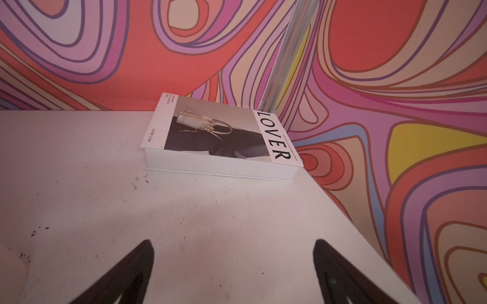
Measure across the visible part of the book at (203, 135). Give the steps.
Real size ~ 27.0 cm
Endpoints: (146, 130), (292, 144)
Apparent size = sqrt((292 - 146)**2 + (144 - 130)**2) = 147 px
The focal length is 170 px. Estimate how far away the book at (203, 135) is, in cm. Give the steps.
Distance from the camera = focal length * real size / apparent size = 170 * 27.0 / 147 = 31.2 cm
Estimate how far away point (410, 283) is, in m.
0.263
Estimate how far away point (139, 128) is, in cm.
32.8
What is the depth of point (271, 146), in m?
0.326
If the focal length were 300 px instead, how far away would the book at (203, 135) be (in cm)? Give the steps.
Distance from the camera = focal length * real size / apparent size = 300 * 27.0 / 147 = 55.1 cm
